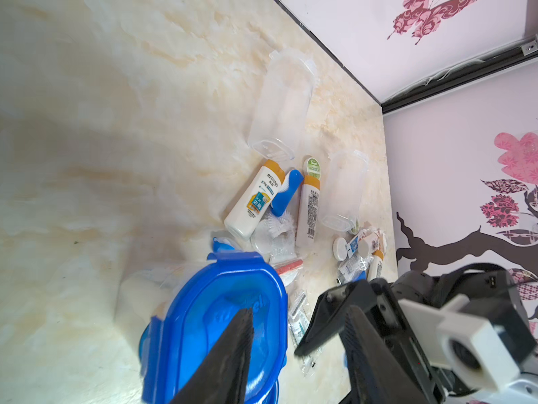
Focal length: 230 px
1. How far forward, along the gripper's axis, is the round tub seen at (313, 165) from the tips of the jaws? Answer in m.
It's 0.357 metres.
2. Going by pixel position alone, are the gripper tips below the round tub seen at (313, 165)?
Yes.
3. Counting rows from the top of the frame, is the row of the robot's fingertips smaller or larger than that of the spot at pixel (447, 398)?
The row number is smaller for the robot's fingertips.
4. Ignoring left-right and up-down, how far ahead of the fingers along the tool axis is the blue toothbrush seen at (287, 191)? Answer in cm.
Something like 27.5 centimetres.
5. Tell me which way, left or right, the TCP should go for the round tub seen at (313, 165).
My answer: right.
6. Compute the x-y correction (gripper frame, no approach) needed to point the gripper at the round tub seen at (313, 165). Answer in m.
The sideways and vertical offset from the gripper's axis to the round tub seen at (313, 165) is 0.033 metres right and 0.066 metres down.
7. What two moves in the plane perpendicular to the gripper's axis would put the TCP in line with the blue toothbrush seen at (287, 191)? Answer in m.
To center the blue toothbrush seen at (287, 191) on the tool axis, the gripper moves 0.014 metres left and 0.077 metres down.
